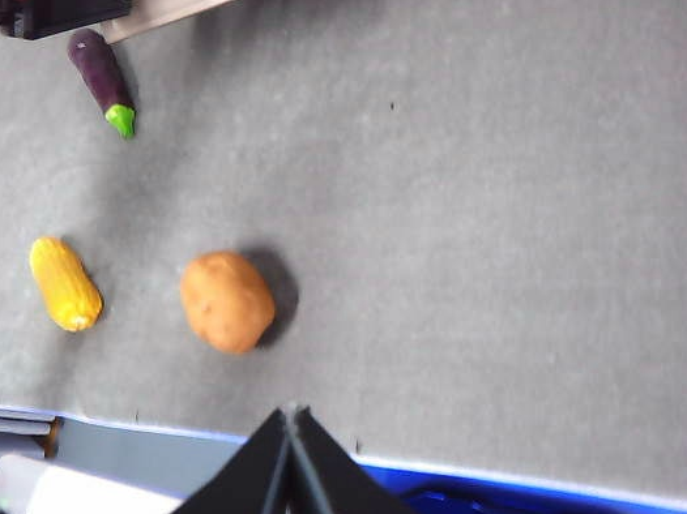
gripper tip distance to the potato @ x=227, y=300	301 mm
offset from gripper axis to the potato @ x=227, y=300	left by 48 mm, down by 74 mm
